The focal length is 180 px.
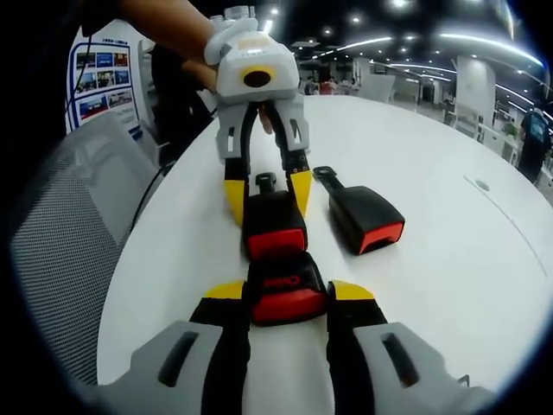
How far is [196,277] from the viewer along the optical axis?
5.75 inches

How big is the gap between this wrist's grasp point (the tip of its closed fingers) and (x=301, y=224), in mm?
53

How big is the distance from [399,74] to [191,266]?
240.25 inches

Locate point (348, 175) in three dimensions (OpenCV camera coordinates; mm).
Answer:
(98, -45, 259)

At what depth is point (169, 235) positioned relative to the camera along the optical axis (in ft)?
0.634

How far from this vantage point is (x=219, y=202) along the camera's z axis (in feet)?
0.780

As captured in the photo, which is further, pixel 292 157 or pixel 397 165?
pixel 397 165

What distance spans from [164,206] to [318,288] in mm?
260

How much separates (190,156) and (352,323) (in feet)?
1.559

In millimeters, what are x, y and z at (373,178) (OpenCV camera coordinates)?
(135, -39, 247)

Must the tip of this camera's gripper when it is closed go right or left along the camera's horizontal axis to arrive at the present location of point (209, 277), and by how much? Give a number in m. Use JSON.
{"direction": "left", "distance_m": 0.070}

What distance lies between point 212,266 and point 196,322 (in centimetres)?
9.9

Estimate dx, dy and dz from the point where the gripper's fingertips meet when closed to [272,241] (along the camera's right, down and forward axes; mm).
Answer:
(-12, -33, 14)

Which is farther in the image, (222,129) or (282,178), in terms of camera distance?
(282,178)

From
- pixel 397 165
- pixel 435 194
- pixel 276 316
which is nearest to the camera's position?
pixel 276 316

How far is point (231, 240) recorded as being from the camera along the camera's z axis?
18.1cm

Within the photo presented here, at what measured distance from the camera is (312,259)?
0.123m

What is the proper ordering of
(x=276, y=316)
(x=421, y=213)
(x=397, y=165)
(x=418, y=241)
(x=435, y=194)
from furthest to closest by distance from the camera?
1. (x=397, y=165)
2. (x=435, y=194)
3. (x=421, y=213)
4. (x=418, y=241)
5. (x=276, y=316)

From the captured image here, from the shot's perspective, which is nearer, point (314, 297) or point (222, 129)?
point (314, 297)

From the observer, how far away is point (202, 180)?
29.8 cm

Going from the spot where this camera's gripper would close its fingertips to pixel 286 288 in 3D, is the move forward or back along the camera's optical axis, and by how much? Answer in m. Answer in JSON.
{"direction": "back", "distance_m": 0.022}

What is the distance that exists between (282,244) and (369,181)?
0.173m

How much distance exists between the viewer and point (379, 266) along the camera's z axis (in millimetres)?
136

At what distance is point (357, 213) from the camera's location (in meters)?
0.151

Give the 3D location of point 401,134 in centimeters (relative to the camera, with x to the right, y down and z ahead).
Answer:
(34.5, -20.5, 42.3)

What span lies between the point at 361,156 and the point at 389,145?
4.49 inches

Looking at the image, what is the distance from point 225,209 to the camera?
223 mm
